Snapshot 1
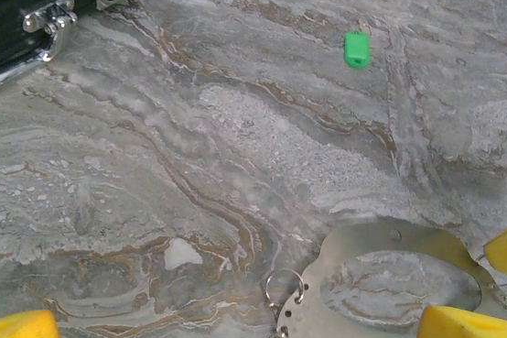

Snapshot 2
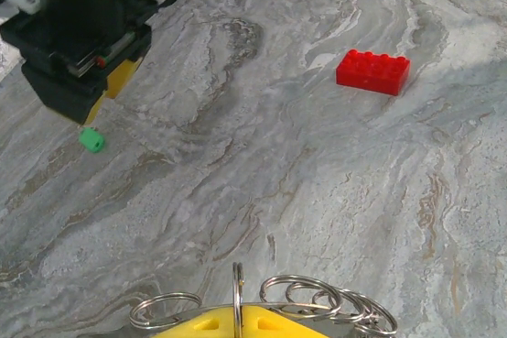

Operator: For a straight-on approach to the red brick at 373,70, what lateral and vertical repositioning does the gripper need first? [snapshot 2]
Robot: Shift 13.6 cm to the right and 2.9 cm up.
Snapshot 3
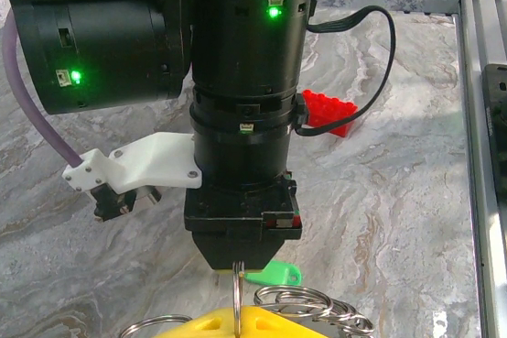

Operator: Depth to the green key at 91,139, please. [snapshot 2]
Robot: 42.8 cm from the camera.
